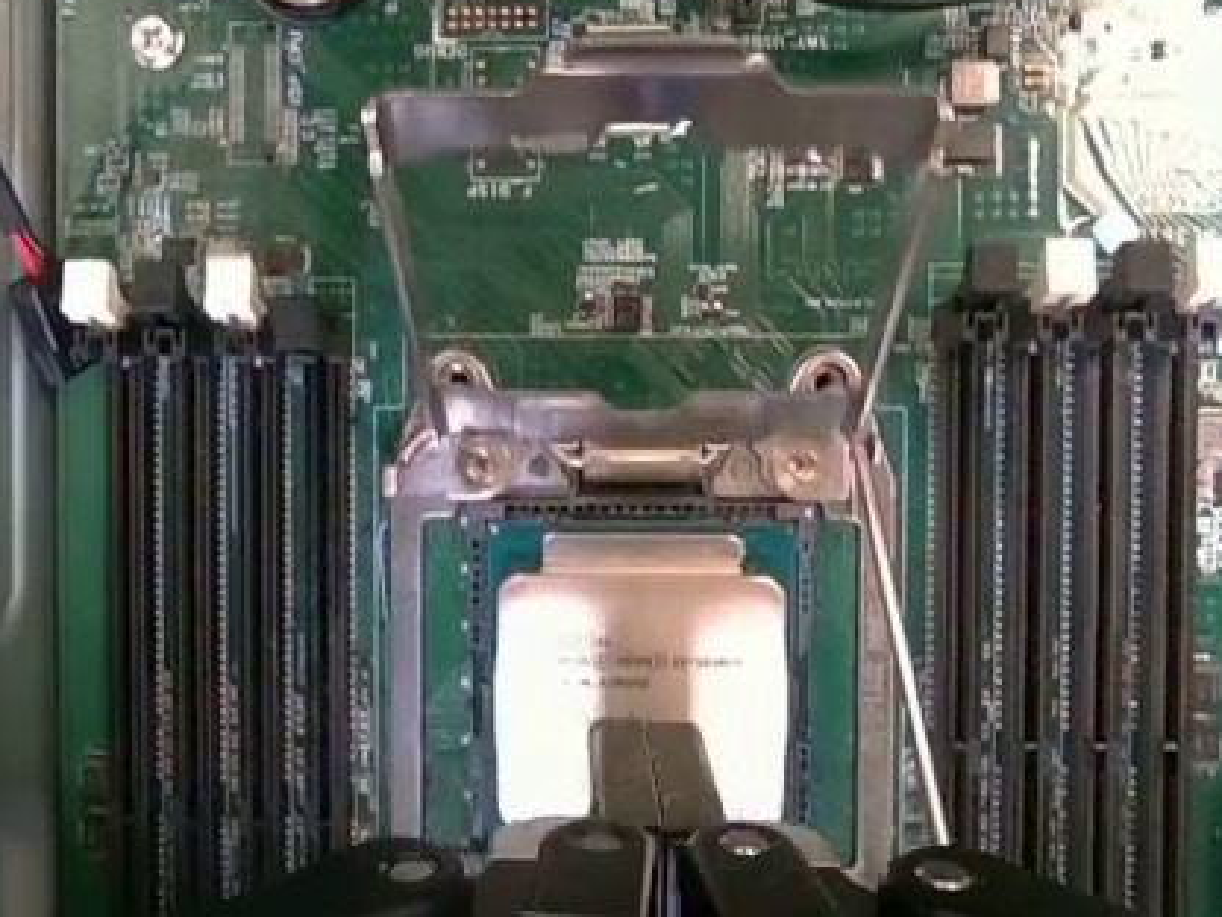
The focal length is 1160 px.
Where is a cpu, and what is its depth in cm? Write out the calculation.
Location: (641, 618)
Endpoints: (494, 677), (788, 677)
Size in the image = 788 - 494 = 294 px
Physical size ≈ 4.3 cm
Depth = focal length * physical size / size in the image = 1160 * 4.3 / 294 = 17.0 cm
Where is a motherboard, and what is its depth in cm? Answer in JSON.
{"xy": [295, 163], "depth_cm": 17.7}
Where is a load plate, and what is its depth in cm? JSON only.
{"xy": [647, 104], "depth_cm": 11.8}
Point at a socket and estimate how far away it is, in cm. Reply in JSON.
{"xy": [633, 480], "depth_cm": 17.0}
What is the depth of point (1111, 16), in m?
0.17
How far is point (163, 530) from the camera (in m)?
0.18
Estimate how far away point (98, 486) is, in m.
0.18
